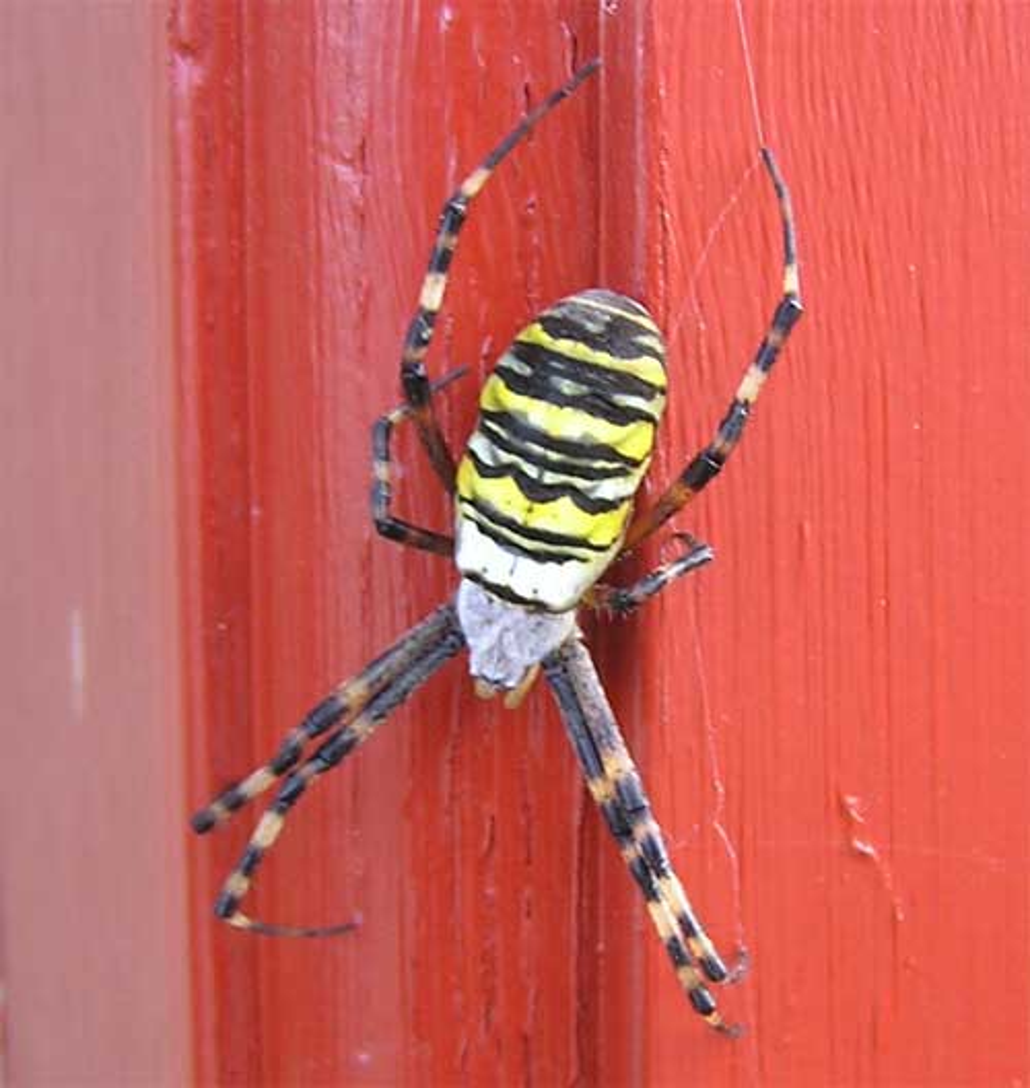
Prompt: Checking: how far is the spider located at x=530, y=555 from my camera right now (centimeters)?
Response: Estimated at 7.3 centimeters.

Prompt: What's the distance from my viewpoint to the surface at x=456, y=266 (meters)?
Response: Somewhere near 0.073 meters.

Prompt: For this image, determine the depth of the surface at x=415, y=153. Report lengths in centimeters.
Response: That's 7.2 centimeters.

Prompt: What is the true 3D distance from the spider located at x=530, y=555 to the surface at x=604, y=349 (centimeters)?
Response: They're about 1.0 centimeters apart.

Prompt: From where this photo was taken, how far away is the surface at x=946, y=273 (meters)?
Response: I'd estimate 0.073 meters.

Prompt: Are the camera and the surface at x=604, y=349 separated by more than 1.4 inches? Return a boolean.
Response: True

